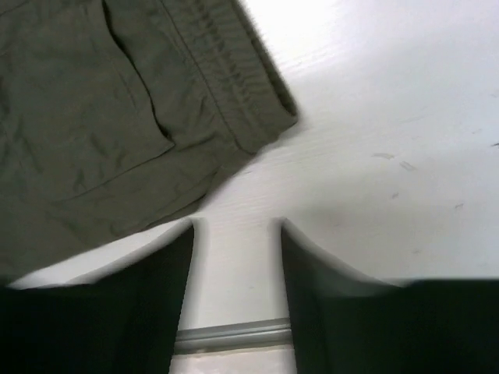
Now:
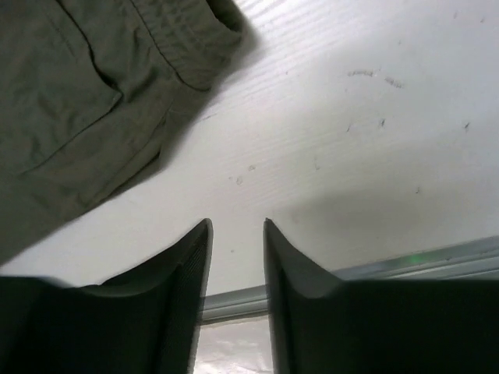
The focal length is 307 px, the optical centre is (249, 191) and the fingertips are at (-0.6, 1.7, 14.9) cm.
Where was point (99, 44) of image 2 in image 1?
[161, 101]
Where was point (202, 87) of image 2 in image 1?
[253, 152]
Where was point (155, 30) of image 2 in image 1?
[221, 102]
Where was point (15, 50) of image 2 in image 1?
[79, 94]
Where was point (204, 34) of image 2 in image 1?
[269, 116]
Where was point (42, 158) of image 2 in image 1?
[84, 189]
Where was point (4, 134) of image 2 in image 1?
[49, 164]
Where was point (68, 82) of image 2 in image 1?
[124, 127]
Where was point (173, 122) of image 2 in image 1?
[221, 176]
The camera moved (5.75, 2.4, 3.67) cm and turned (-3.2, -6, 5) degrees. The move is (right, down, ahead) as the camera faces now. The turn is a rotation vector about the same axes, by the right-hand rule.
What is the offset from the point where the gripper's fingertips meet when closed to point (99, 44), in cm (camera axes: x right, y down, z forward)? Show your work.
Match in image 1: (161, 101)
Lens distortion: small
Without the rotation = (161, 101) rotated by (3.2, 6, -5) degrees = (186, 91)
Shift in x = 186 - 99 = 87 px
Pixels from centre = 186 - 249 = -63 px
Depth = (focal length × move right - pixels from centre × move ahead) / shift = (307 × 5.75 - (-63) × 3.67) / 87 = (1765.25 - (-231.21)) / 87 = 1996.46 / 87 = 22.9 cm
Right of the camera ≈ -11.4 cm
Down from the camera ≈ -11.3 cm
From the fingertips = (right, down, depth) - fingertips = (-11.4, -11.3, 22.9) - (-0.6, 1.7, 14.9) = (-10.8, -13.0, 8.0) cm
Would closing now pinch that exact spot? no
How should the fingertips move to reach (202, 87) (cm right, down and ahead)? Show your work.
Match in image 1: (253, 152)
Lens distortion: small
Without the rotation = (253, 152) rotated by (3.2, 6, -5) degrees = (281, 133)
Shift in x = 281 - 202 = 79 px
Pixels from centre = 281 - 249 = 32 px
Depth = (focal length × move right - pixels from centre × move ahead) / shift = (307 × 5.75 - 32 × 3.67) / 79 = (1765.25 - 117.44) / 79 = 1647.81 / 79 = 20.9 cm
Right of the camera = (x - centre x) × depth / focal length = (202 - 249) × 20.9 / 307 = -3.2 cm
Down from the camera = (y - centre y) × depth / focal length = (87 - 191) × 20.9 / 307 = -7.1 cm
From the fingertips = (right, down, depth) - fingertips = (-3.2, -7.1, 20.9) - (-0.6, 1.7, 14.9) = (-2.6, -8.8, 6.0) cm
Would closing now pinch that exact spot? no
